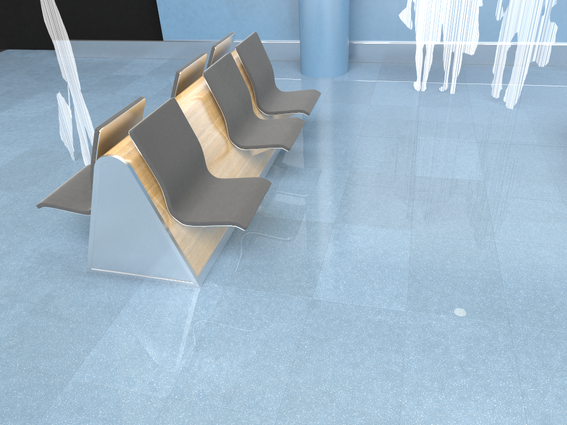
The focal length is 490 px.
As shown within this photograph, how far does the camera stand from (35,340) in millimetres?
2479

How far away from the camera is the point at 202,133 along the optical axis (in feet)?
10.2

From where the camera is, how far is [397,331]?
241 centimetres

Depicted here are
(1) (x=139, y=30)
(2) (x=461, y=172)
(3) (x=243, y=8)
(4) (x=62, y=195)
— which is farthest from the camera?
(1) (x=139, y=30)

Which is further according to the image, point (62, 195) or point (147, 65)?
point (147, 65)

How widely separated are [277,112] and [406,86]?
216 cm

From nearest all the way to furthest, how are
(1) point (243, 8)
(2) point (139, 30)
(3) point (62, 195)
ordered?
1. (3) point (62, 195)
2. (1) point (243, 8)
3. (2) point (139, 30)

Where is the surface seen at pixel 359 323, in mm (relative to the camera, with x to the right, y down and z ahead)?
(382, 557, 2462)

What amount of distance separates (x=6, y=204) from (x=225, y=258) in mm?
1882

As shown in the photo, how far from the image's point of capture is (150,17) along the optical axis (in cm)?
708

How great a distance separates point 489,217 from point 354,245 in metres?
0.94

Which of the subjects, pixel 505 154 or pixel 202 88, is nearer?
pixel 202 88

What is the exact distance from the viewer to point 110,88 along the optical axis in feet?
19.4

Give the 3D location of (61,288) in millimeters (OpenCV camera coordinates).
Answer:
(-1275, 433, 2816)

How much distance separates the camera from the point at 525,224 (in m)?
3.10

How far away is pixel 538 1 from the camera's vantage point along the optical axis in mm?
4178

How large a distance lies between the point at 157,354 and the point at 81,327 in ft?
1.59

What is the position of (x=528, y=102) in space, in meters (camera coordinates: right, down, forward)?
(2.42, -1.09, 4.86)

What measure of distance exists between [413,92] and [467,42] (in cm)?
71

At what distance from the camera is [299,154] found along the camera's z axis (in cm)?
413

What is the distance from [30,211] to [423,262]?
108 inches

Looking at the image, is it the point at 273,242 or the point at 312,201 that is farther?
the point at 312,201

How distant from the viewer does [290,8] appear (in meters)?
6.20
